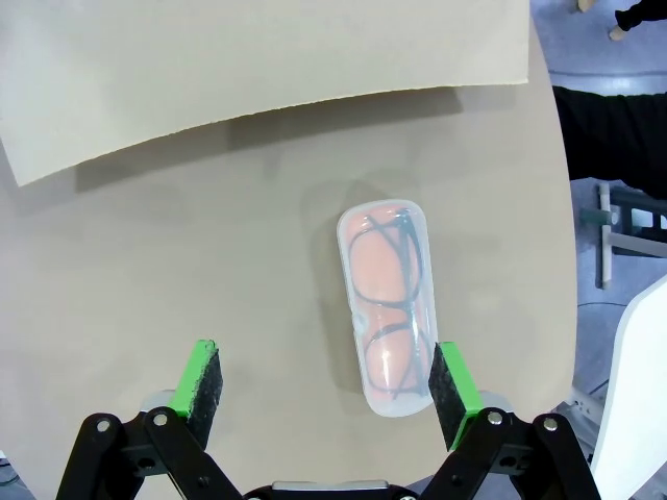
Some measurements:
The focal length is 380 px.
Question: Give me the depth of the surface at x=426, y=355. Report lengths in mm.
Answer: 300

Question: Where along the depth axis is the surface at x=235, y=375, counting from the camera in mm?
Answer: 266

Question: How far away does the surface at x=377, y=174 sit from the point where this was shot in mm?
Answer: 262

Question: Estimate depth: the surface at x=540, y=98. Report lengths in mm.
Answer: 283

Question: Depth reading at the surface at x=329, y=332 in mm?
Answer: 277

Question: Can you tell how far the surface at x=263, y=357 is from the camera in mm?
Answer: 268

